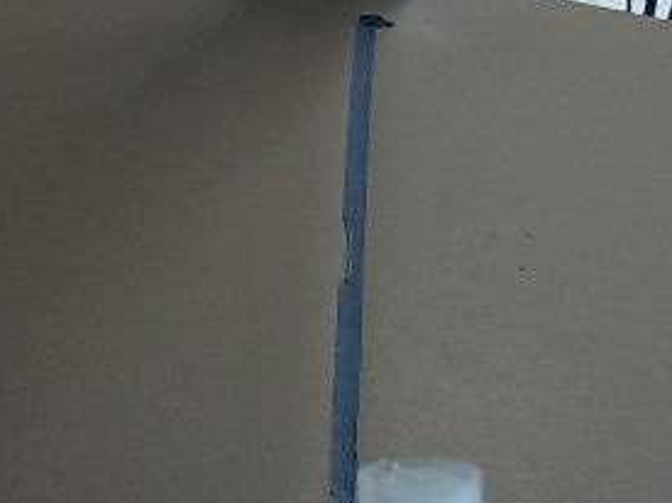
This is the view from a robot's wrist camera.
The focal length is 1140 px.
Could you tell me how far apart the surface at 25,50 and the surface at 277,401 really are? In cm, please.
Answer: 21.4 centimeters.
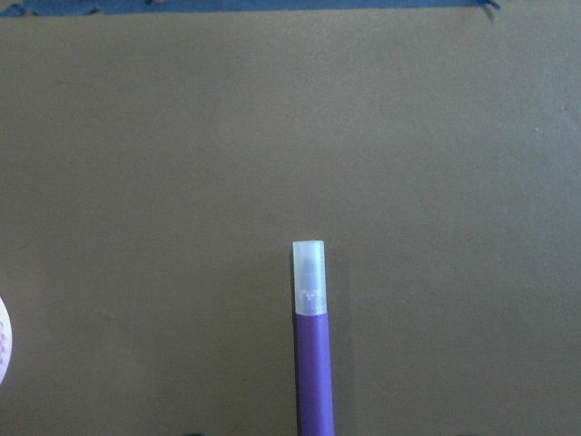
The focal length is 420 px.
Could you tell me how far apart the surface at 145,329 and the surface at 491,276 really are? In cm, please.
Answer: 17.9 centimeters.
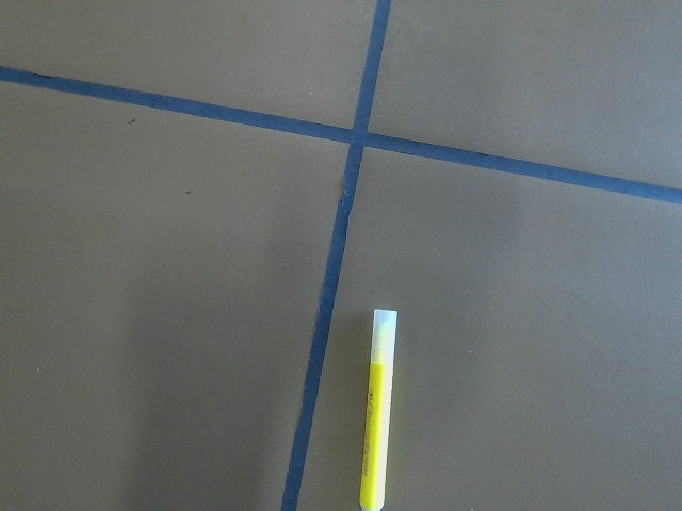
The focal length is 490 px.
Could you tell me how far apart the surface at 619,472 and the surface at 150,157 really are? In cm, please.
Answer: 39.2 centimeters.
